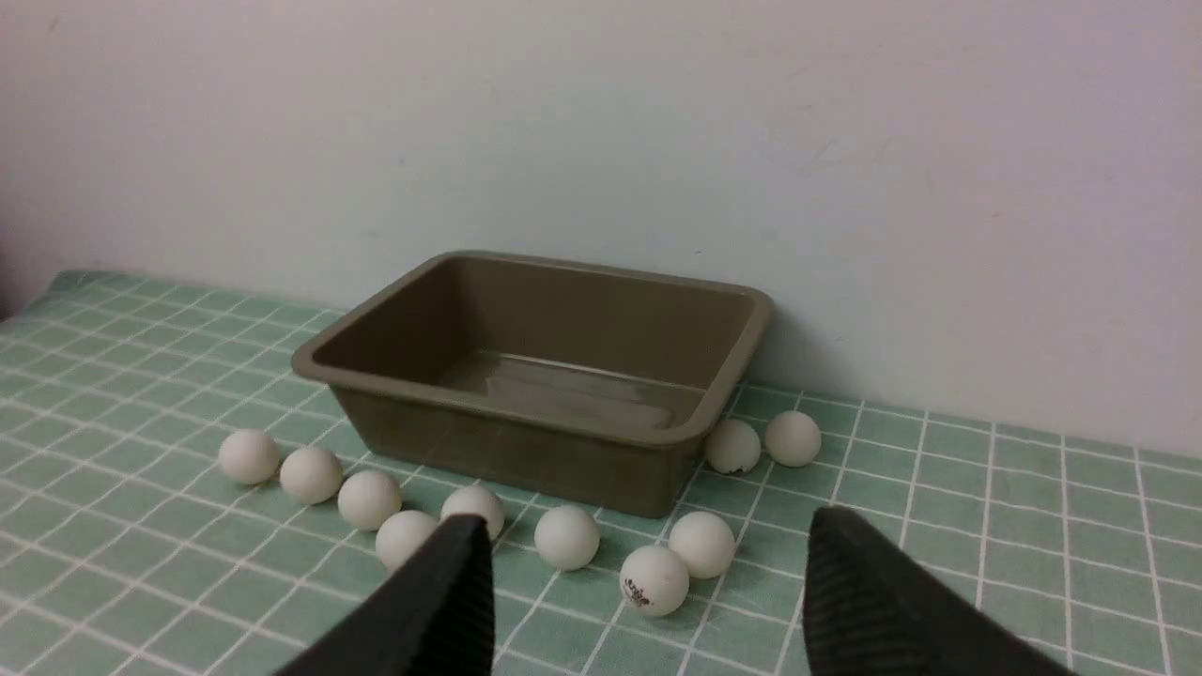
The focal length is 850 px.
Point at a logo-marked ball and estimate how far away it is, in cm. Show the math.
Location: (654, 580)
Edge pixels: (630, 553), (677, 606)
Size in pixels = sqrt((677 - 630)^2 + (606 - 553)^2) = 71 px
Physical size ≈ 4.0 cm
Depth = focal length * physical size / size in pixels = 850 * 4.0 / 71 = 47.9 cm
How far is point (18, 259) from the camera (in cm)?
105.9
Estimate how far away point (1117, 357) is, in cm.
60.5
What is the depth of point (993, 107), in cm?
55.1
